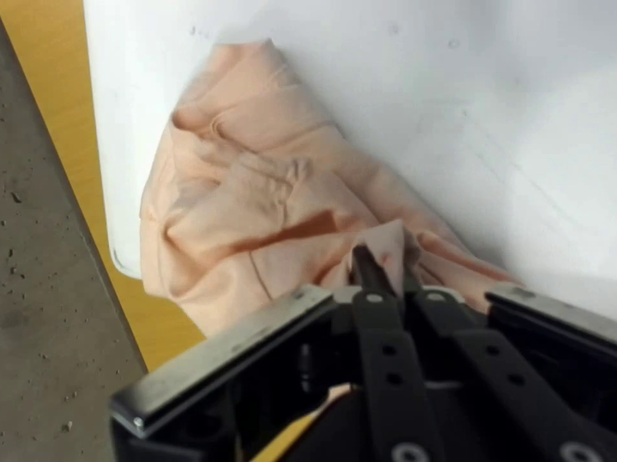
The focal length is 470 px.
Question: At what distance from the camera does the surface at 211,210 appear (m)? Leave out the unit.
Answer: 0.192

Question: At what distance from the camera does the surface at 182,389 appear (m)? Leave out the unit.
Answer: 0.091

Question: At what distance from the camera does the surface at 13,165 appear (m)? Leave out the unit.
Answer: 0.419

Question: At what distance from the camera does the surface at 63,356 appear (m)? Leave out the unit.
Answer: 0.425

Question: At what distance from the camera does the surface at 13,319 appear (m)? Leave out the unit.
Answer: 0.388

Question: At what distance from the camera does the surface at 574,145 appear (m)? Leave out the unit.
Answer: 0.196

Question: How far away from the viewer does the surface at 299,328 sit (m)? Leave out the unit.
Answer: 0.112

